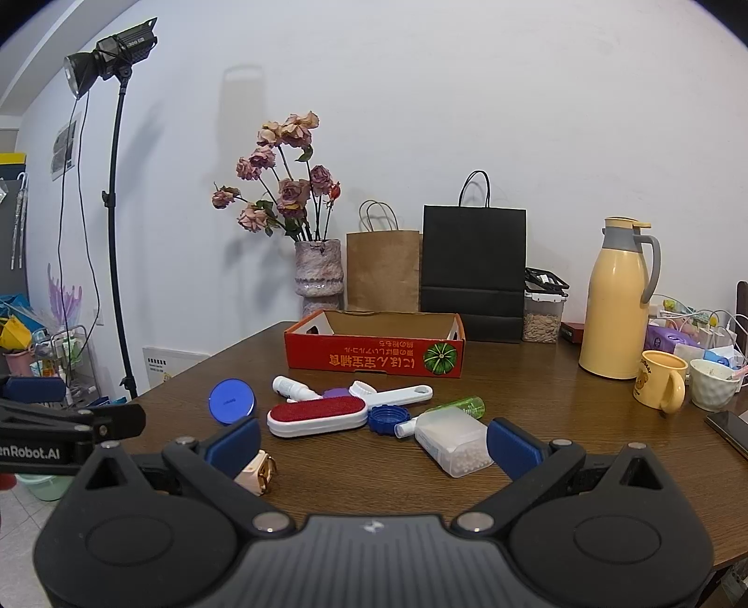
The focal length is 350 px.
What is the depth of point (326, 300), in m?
0.91
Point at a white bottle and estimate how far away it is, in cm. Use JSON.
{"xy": [292, 388], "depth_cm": 50.3}
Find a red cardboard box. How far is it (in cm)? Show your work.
Pixel: (374, 358)
Endpoints: (284, 341), (464, 346)
Size in pixels = √((464 - 284)² + (346 - 341)²) = 180 px
Actual size ≈ 32.5 cm
Depth = focal length × actual size / size in pixels = 350 × 32.5 / 180 = 63.2 cm
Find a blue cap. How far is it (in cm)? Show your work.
Pixel: (387, 419)
Endpoints: (367, 418), (404, 422)
Size in pixels = √((404 - 367)² + (422 - 418)²) = 37 px
Actual size ≈ 4.7 cm
Depth = focal length × actual size / size in pixels = 350 × 4.7 / 37 = 44.5 cm
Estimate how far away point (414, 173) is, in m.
0.86
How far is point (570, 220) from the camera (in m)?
0.79
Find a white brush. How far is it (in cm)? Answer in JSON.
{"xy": [398, 395], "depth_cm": 48.4}
